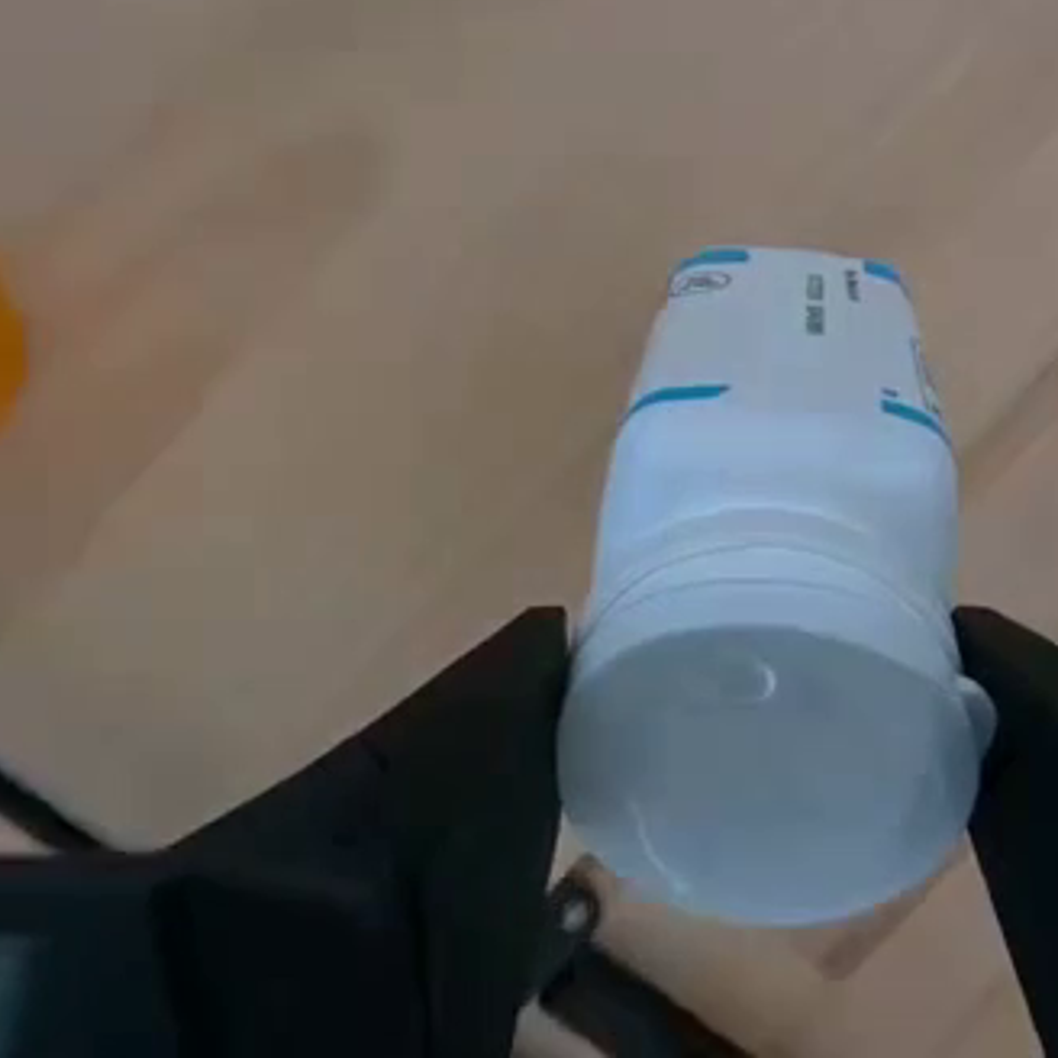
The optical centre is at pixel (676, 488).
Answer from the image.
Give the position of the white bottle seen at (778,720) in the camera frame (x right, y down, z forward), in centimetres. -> (0.9, 2.0, 9.0)
